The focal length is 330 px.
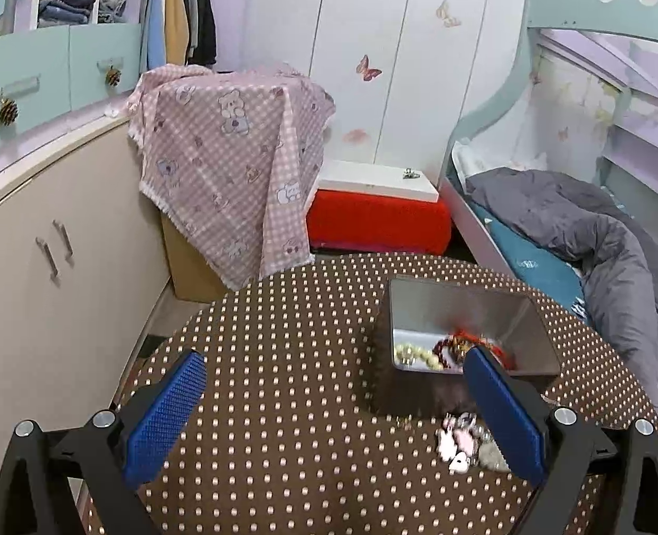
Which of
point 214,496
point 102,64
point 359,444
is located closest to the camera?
point 214,496

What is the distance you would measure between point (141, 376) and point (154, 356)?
0.024 metres

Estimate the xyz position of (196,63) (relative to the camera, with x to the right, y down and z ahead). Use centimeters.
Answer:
(-54.4, -82.7, 106.0)

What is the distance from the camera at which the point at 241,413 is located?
0.220 metres

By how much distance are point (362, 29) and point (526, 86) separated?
36.40 inches

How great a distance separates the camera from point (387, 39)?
1.246 metres

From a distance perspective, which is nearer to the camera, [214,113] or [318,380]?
[318,380]

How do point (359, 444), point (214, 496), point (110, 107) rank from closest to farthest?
point (214, 496)
point (359, 444)
point (110, 107)

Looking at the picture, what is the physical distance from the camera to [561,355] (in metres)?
0.291

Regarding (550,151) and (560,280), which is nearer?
(560,280)

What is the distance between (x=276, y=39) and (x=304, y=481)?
1.615 metres

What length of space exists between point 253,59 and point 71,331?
1.359m

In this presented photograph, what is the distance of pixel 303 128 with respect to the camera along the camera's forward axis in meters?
1.137

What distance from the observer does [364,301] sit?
33.6cm

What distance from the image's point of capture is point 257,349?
27.1cm

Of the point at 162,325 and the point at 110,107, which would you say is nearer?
the point at 110,107

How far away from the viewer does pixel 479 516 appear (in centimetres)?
16.3

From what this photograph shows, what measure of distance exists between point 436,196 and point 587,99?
124.5cm

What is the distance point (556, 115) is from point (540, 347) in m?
1.861

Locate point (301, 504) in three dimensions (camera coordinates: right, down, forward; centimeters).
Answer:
(-1.9, 15.3, 17.0)

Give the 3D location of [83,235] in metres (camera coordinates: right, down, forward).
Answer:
(-0.594, -0.072, 0.623)

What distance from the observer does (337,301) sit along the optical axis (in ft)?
1.090

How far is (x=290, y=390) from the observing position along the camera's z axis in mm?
244
